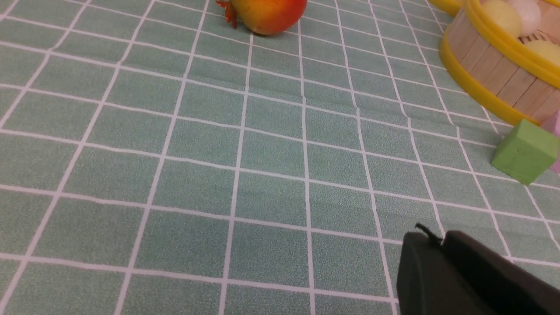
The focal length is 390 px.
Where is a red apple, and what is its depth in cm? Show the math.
Location: (267, 15)
Edges: (225, 17), (300, 17)
Apparent span = 300 - 225 = 75 px
Real span ≈ 7.0 cm
Distance = focal length * real span / apparent span = 390 * 7.0 / 75 = 36.4 cm
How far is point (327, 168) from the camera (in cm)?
27.9
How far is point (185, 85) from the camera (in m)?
0.300
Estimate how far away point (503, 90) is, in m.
0.381
